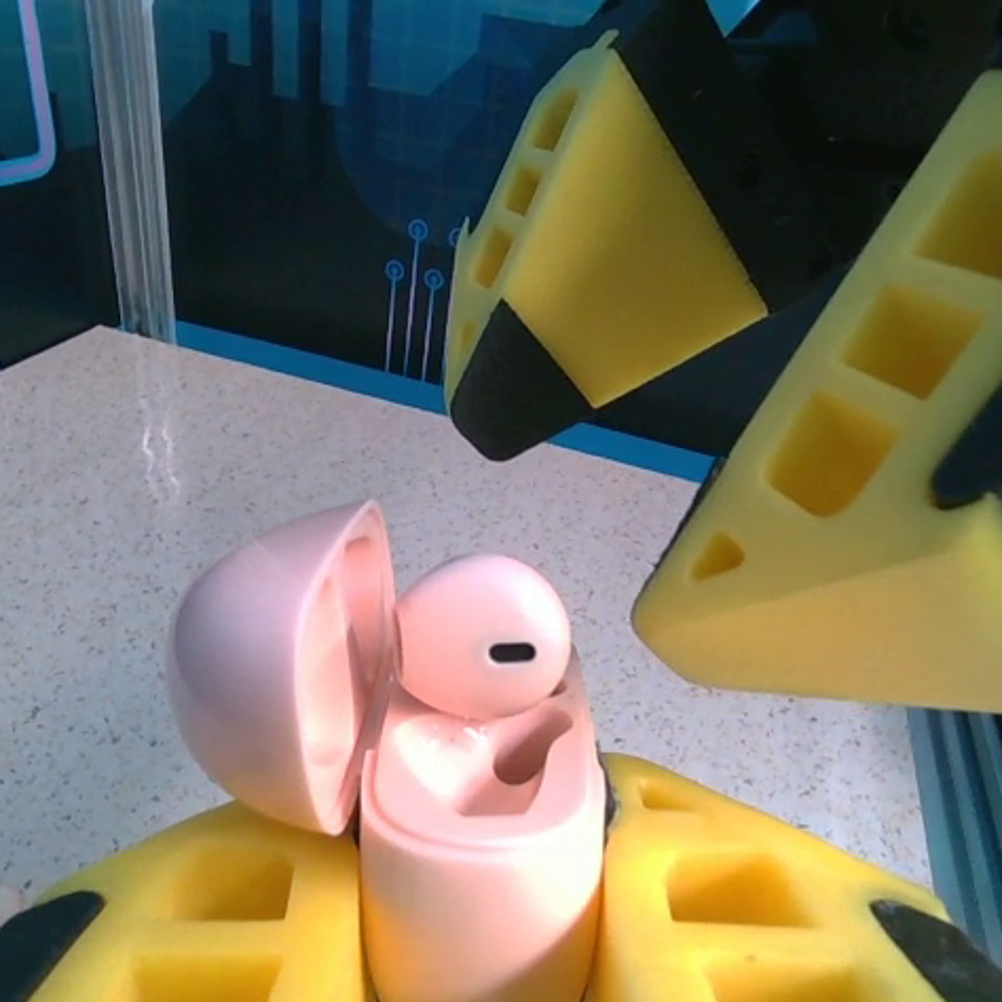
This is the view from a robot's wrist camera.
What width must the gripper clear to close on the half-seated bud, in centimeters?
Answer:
Maybe 1.6cm.
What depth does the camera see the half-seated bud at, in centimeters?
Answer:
Close to 7.2cm.
